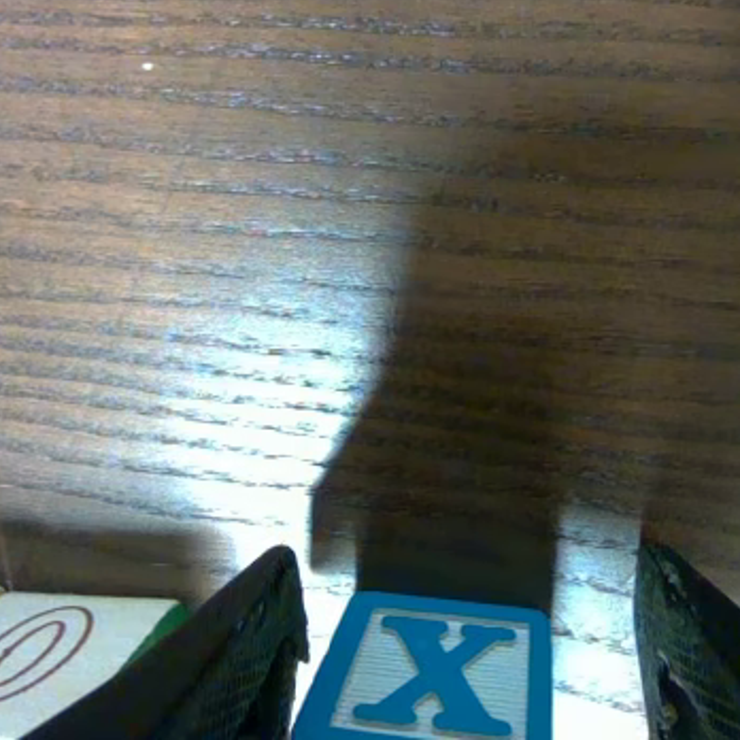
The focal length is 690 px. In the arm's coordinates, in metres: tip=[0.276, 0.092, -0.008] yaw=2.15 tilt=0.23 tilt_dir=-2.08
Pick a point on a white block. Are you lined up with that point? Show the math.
White block: pixel (43, 645)
Going straight down, the gripper lands at: (457, 607)
Gap right in the image ≈ -0.059 m
Gap up in the image ≈ -0.008 m
Image right, in the arm's axes = (cos(yaw), sin(yaw)) = (cos(2.15), sin(2.15)) = (-0.547, 0.837)
Image up, in the arm's axes = (-sin(yaw), cos(yaw)) = (-0.837, -0.547)
Move = gap right × image right + gap up × image up = -0.059 × (-0.547, 0.837) + (-0.008) × (-0.837, -0.547) = (0.039, -0.045) m
Target = tip + move = (0.276, 0.092) + (0.039, -0.045) = (0.315, 0.047) m
Distance to move = √(0.039² + (-0.045)²) = 0.060 m
Lined up (within 0.02 m)? 0.060 ≥ 0.02, so no
